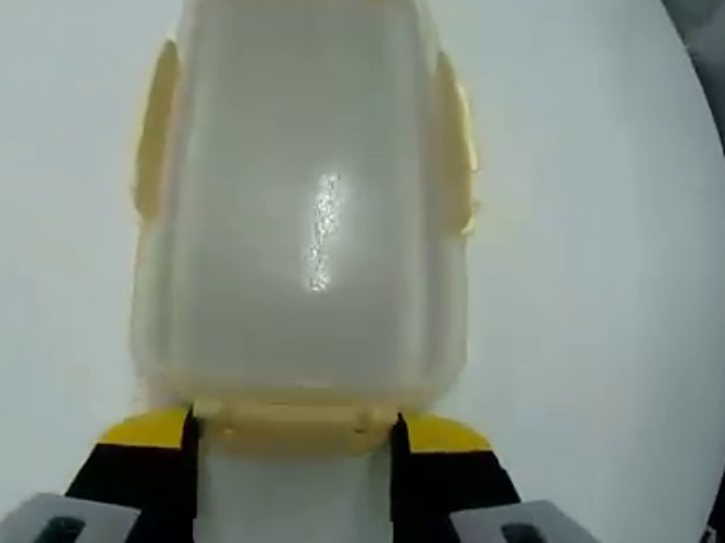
Give me the range from the camera to the spot at pixel <60, 289>.
Options: 0.168 metres | 0.117 metres | 0.082 metres
Answer:
0.117 metres
The spot at pixel <100, 75> to the spot at pixel <296, 407>, how far?
Options: 0.335 metres | 0.109 metres | 0.158 metres | 0.230 metres
Answer:
0.158 metres
Distance of the spot at pixel <296, 407> from the lens?
Options: 0.126 metres | 0.225 metres
Answer:
0.126 metres
When you look at this picture and think about how far things are from the camera, which would you say is nearer, the spot at pixel <266, 446> or the spot at pixel <598, 122>?
Options: the spot at pixel <266, 446> | the spot at pixel <598, 122>
Answer:
the spot at pixel <266, 446>
If I'm looking through this camera, how far away is the spot at pixel <491, 287>?
Options: 0.636 metres | 0.303 metres | 0.145 metres | 0.069 metres
Answer:
0.145 metres
distance camera the spot at pixel <100, 75>
Options: 0.190 metres | 0.129 metres | 0.281 metres | 0.087 metres
Answer:
0.129 metres
Less than 0.06 metres between the lens and the spot at pixel <111, 422>?
Options: No | Yes
Answer:
No
